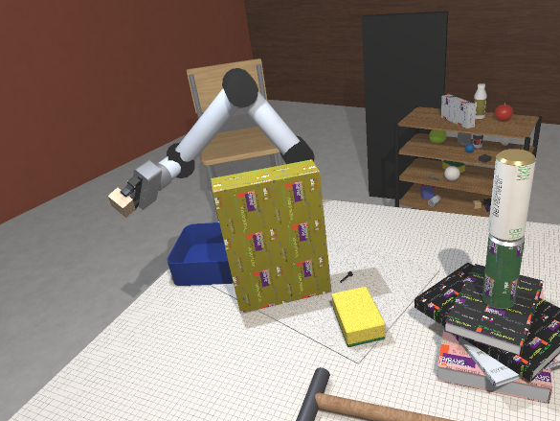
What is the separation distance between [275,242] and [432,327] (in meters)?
0.340

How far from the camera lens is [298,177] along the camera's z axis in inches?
33.36

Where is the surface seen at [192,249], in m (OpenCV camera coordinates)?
(-0.222, 0.100, 1.204)

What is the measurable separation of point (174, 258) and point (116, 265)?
157.9cm

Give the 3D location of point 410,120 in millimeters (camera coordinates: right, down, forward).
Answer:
(576, -399, 2021)

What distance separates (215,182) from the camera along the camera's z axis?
86.4cm

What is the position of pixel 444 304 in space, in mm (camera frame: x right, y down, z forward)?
(295, 169, 814)

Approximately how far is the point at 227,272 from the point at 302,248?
21.5cm

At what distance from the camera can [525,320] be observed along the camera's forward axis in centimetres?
72.4

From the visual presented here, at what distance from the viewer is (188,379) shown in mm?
841

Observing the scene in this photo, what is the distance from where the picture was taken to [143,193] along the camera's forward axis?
1231 millimetres

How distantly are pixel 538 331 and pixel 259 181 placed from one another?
53.3 cm

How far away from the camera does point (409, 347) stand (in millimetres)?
827

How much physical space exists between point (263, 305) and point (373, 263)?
274 millimetres

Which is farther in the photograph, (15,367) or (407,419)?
(15,367)

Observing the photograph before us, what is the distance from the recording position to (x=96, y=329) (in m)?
2.114

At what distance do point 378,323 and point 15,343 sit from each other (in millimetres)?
1879

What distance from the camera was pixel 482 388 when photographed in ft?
2.391

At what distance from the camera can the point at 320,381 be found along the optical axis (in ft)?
2.499
